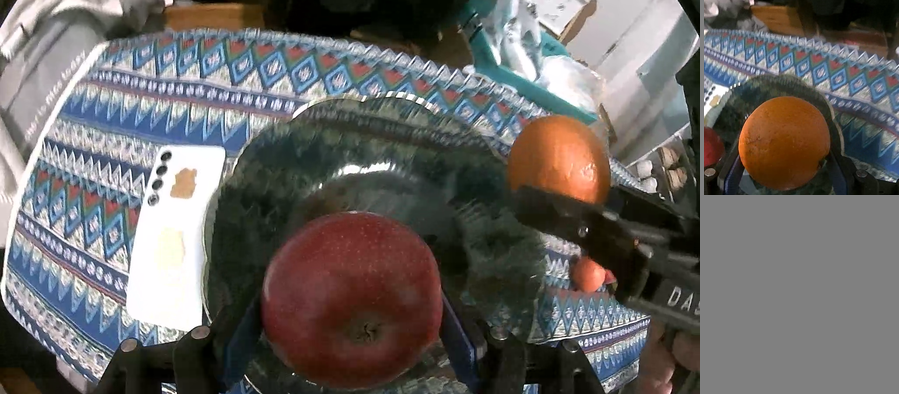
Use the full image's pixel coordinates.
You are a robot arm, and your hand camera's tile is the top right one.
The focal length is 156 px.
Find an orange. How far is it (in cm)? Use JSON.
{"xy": [784, 142], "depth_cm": 8.1}
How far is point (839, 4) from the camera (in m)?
0.37
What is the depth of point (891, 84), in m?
0.20
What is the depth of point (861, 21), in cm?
59.6
